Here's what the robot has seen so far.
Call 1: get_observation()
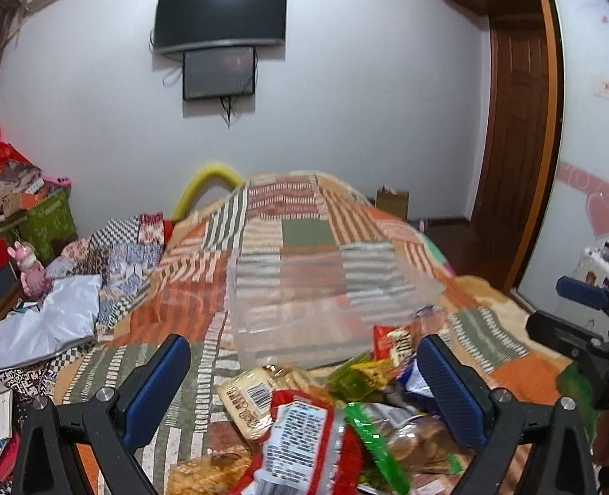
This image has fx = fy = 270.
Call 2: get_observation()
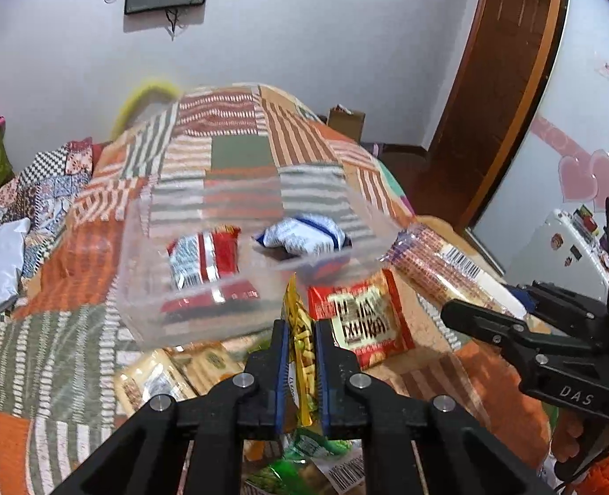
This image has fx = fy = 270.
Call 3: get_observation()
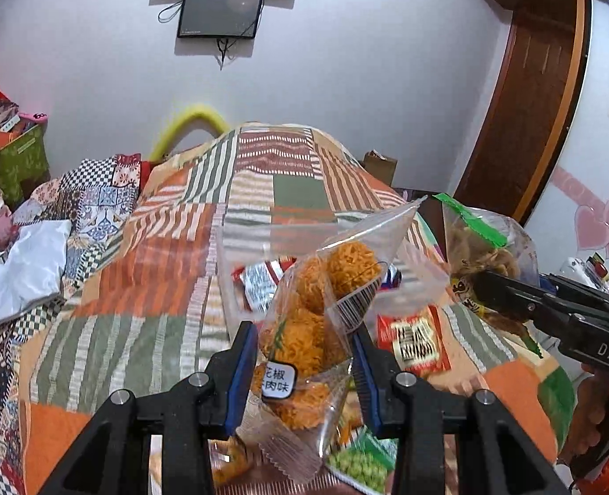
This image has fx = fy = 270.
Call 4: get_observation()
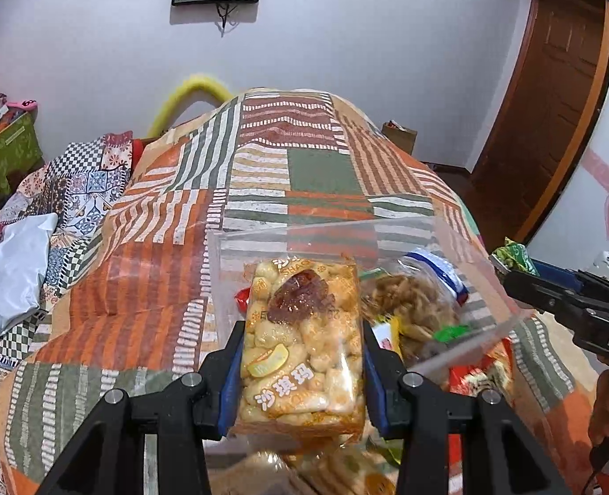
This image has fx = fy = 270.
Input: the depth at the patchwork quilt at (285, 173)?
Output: Around 392 millimetres.
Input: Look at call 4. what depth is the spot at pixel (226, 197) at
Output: Around 339 millimetres.
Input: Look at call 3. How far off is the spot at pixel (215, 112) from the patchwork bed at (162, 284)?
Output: Around 1305 millimetres.
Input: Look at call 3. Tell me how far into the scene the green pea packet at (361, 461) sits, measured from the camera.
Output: Around 161 millimetres.
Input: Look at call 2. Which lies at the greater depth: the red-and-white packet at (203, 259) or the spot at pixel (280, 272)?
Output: The red-and-white packet at (203, 259).
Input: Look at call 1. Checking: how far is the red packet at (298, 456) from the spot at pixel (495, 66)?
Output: Around 2602 millimetres.
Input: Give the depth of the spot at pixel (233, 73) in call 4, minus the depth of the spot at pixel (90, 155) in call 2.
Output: 477 millimetres.
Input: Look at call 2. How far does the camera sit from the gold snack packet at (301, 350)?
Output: Around 101 millimetres.
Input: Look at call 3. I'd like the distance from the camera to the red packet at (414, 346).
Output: Around 258 millimetres.
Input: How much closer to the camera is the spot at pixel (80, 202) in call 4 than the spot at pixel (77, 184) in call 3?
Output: 89 millimetres.
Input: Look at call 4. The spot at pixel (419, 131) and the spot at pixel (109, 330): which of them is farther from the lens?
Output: The spot at pixel (419, 131).
